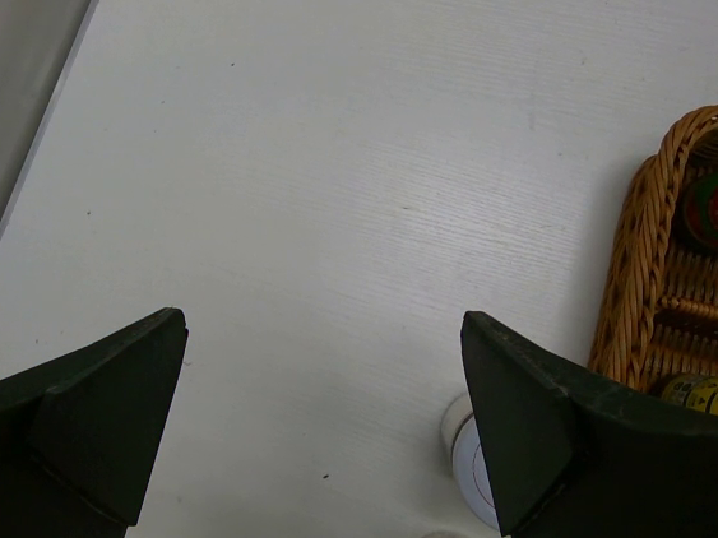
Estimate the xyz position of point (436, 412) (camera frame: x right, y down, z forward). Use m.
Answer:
(0.052, 0.097, 0.342)

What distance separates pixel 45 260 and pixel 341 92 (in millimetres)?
268

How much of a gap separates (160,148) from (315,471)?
27.1 cm

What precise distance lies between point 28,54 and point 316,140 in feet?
0.871

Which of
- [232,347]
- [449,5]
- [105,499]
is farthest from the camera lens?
[449,5]

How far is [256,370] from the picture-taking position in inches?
14.04

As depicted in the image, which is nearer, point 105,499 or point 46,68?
point 105,499

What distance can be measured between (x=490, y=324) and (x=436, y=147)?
0.264 metres

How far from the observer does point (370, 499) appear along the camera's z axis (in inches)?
13.27

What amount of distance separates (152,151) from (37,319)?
0.159m

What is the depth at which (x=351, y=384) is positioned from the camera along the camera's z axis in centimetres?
35.0

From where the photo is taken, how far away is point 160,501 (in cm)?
34.8

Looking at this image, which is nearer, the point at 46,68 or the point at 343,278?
the point at 343,278

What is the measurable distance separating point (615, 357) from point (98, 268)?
1.183 ft

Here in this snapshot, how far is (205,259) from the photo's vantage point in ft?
1.221

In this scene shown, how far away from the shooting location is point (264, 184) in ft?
1.237

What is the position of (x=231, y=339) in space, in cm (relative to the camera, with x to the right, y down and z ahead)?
(-9.3, 5.2, 36.1)

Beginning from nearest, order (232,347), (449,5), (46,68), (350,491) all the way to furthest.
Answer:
(350,491) < (232,347) < (449,5) < (46,68)

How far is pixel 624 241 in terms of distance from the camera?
0.334 m

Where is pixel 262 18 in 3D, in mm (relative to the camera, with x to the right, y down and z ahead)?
(-79, -203, 398)

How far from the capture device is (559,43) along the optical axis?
0.375m

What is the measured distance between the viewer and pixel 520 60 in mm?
375

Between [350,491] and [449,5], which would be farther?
[449,5]
